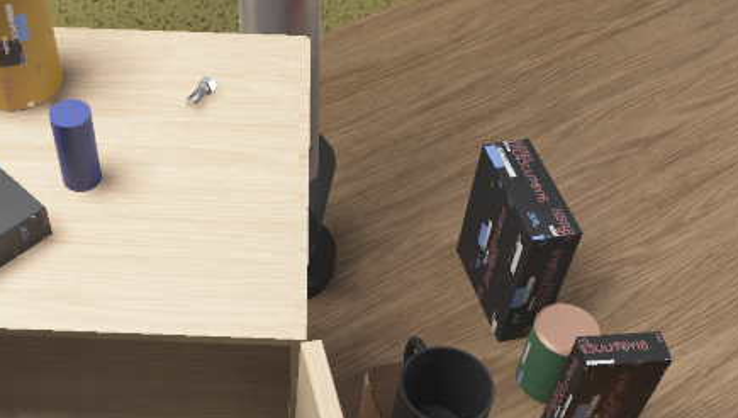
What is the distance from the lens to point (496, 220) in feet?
3.815

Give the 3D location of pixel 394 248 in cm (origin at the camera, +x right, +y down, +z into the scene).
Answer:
(3.4, 5.4, 130.4)

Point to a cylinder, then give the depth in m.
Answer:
(75,145), 0.651 m

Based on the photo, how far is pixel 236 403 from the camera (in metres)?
0.753

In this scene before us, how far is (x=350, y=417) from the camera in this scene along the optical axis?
111.8 cm

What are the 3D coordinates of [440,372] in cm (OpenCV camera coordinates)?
(6.9, 16.0, 93.3)

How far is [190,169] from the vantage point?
71.1 centimetres

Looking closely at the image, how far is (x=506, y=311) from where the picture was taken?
1173 mm

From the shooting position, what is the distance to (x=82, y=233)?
2.158ft

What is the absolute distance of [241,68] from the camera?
79.5 centimetres

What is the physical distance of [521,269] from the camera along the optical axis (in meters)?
1.112

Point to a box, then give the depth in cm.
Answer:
(516, 237), 111.3 cm

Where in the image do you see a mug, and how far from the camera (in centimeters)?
[441,398], 96.5 centimeters
